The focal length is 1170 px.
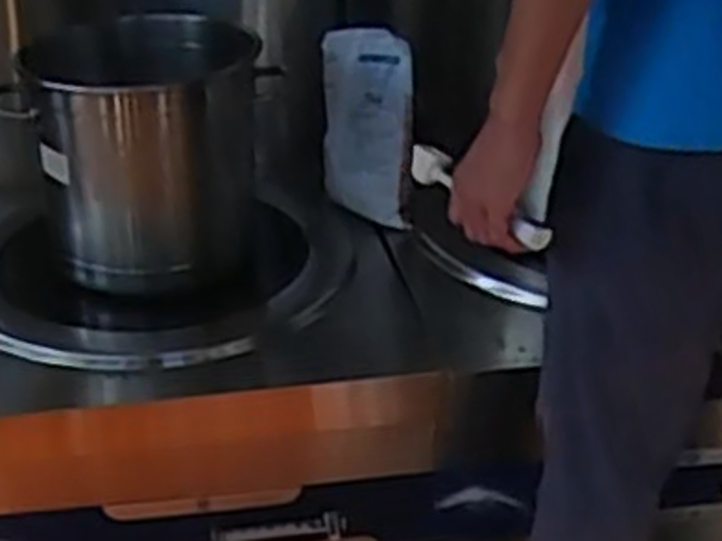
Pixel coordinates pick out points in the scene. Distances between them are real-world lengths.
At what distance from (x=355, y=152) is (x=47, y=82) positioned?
451mm

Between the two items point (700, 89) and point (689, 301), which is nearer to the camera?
point (700, 89)

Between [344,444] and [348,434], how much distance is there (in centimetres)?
1.5

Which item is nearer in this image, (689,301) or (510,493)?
(689,301)

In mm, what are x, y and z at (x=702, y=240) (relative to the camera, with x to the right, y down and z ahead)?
(305, -27, 1096)

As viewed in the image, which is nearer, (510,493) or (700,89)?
(700,89)

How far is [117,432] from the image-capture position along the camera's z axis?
1305 mm

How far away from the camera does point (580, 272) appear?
1.080 meters

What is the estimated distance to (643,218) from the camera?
3.395 feet

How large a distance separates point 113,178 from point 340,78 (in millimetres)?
414

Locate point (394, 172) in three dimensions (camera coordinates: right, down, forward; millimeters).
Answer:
(43, -133, 1597)

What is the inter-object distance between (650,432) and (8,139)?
1190mm

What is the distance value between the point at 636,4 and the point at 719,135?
0.481 ft

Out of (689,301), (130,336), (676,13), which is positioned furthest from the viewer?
(130,336)

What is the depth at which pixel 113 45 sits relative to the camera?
60.53 inches

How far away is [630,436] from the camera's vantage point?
4.190 feet

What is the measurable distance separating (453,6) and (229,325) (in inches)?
20.07

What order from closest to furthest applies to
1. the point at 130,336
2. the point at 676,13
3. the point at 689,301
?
the point at 676,13, the point at 689,301, the point at 130,336

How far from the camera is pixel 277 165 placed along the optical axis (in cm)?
163.7

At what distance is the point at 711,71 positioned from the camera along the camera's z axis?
104.5 cm

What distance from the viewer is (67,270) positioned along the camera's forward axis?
1530 millimetres

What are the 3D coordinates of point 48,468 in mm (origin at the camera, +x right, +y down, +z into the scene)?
(-358, 228, 1311)

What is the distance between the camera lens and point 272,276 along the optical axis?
1.501m
